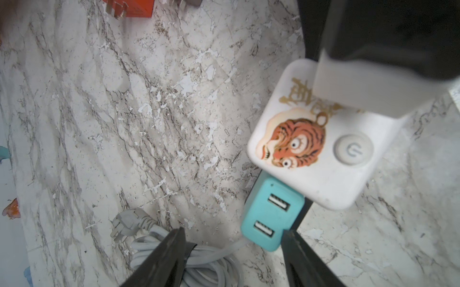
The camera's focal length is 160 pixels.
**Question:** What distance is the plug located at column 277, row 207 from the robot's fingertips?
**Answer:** approximately 3.1 cm

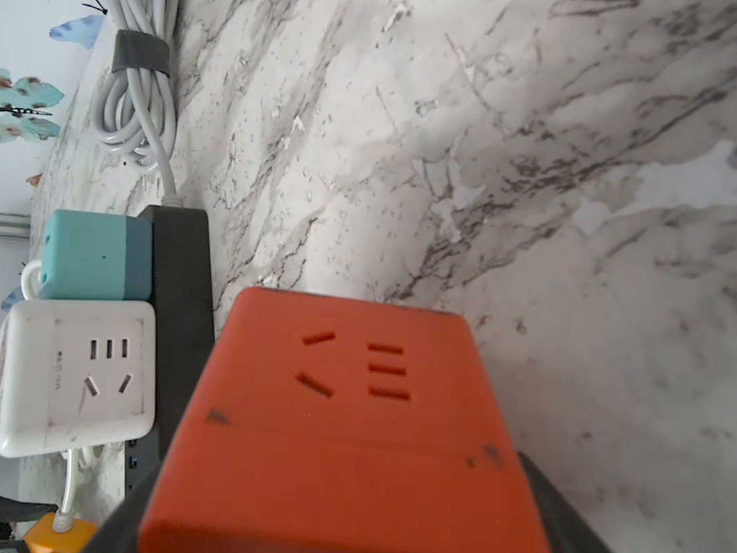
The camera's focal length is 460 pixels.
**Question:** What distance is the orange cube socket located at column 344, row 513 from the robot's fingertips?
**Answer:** approximately 3.3 cm

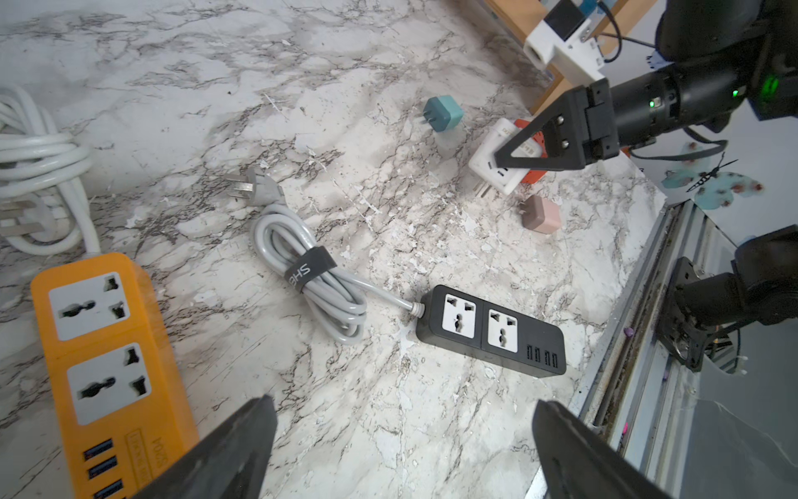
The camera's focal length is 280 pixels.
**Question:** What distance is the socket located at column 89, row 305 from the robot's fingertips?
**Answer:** approximately 22.3 cm

